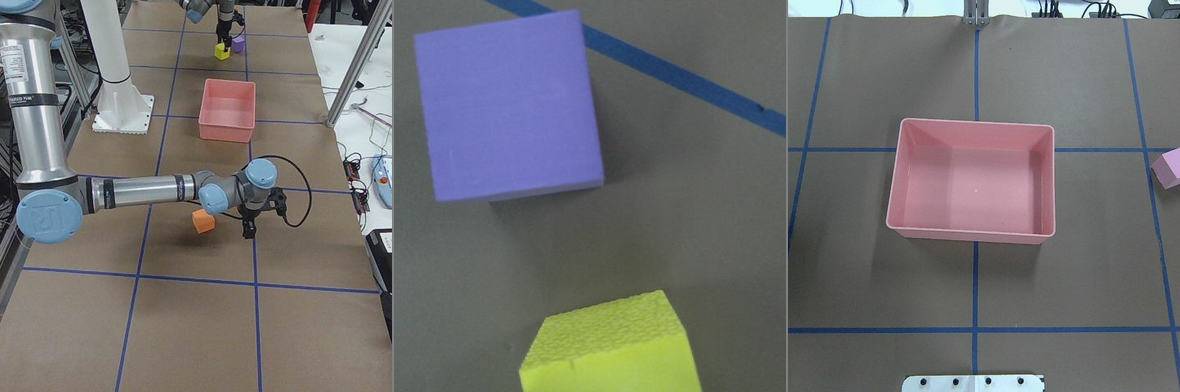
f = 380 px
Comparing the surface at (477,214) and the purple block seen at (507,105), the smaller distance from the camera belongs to the purple block seen at (507,105).
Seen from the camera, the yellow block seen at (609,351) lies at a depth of 12.1 centimeters.
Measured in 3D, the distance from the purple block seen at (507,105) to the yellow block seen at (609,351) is 8.9 centimeters.
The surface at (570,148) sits 12.9 centimeters from the camera.
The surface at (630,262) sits 19.4 centimeters from the camera.
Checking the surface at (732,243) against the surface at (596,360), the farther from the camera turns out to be the surface at (732,243).
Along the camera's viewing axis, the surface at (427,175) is 19.9 centimeters out.
